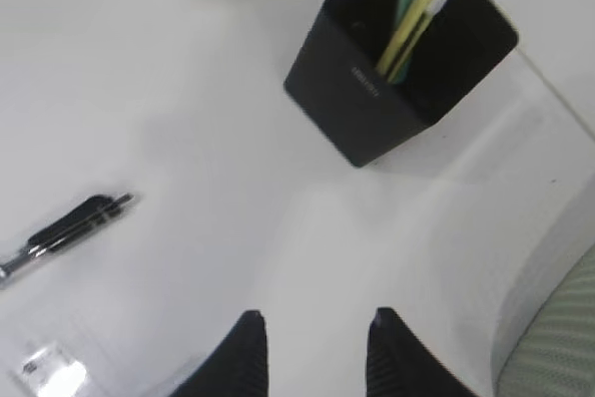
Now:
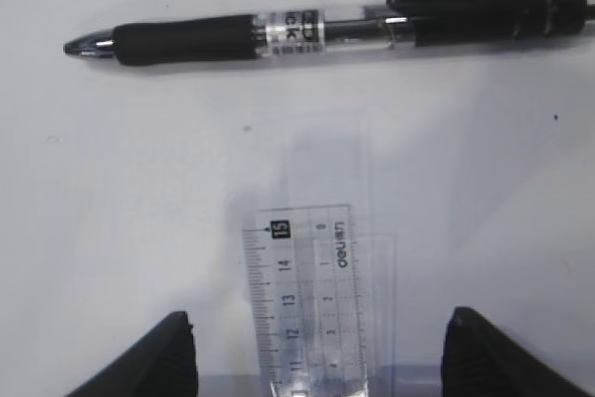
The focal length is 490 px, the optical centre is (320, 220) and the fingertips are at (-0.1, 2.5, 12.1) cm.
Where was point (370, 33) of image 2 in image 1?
[26, 259]
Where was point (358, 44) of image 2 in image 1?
[24, 266]
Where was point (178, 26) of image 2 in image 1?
out of view
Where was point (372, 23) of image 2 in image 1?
[24, 255]
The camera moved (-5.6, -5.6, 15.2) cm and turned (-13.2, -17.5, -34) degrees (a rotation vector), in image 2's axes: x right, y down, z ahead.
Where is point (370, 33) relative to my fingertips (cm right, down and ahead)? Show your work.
Same point in image 1: (26, 259)
Lens distortion: small
Without the rotation = (26, 259) rotated by (13.2, 17.5, 34) degrees = (245, 35)
Disparity in x = 245 − 370 = -125 px
Pixels from centre = 245 − 320 = -75 px
Depth = (focal length × move right − pixels from centre × move ahead) ÷ disparity = (490 × (-5.6) − (-75) × 15.2) ÷ (-125) = (-2744 − (-1140)) ÷ (-125) = -1604 ÷ (-125) = 12.8 cm
Right of the camera = (x − centre x) × depth ÷ focal length = (370 − 320) × 12.8 ÷ 490 = 1.3 cm
Down from the camera = (y − centre y) × depth ÷ focal length = (33 − 220) × 12.8 ÷ 490 = -4.9 cm
From the fingertips = (right, down, depth) − fingertips = (1.3, -4.9, 12.8) − (-0.1, 2.5, 12.1) = (1.4, -7.4, 0.7) cm
If I closed now, would that point be between the fingertips? no
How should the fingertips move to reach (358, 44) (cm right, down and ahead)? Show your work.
Same point in image 1: (24, 266)
Lens distortion: small
Without the rotation = (24, 266) rotated by (13.2, 17.5, 34) degrees = (240, 40)
Disparity in x = 240 − 358 = -118 px
Pixels from centre = 240 − 320 = -80 px
Depth = (focal length × move right − pixels from centre × move ahead) ÷ disparity = (490 × (-5.6) − (-80) × 15.2) ÷ (-118) = (-2744 − (-1216)) ÷ (-118) = -1528 ÷ (-118) = 12.9 cm
Right of the camera = (x − centre x) × depth ÷ focal length = (358 − 320) × 12.9 ÷ 490 = 1.0 cm
Down from the camera = (y − centre y) × depth ÷ focal length = (44 − 220) × 12.9 ÷ 490 = -4.6 cm
From the fingertips = (right, down, depth) − fingertips = (1.0, -4.6, 12.9) − (-0.1, 2.5, 12.1) = (1.1, -7.1, 0.8) cm
If I closed now, would that point be between the fingertips? no
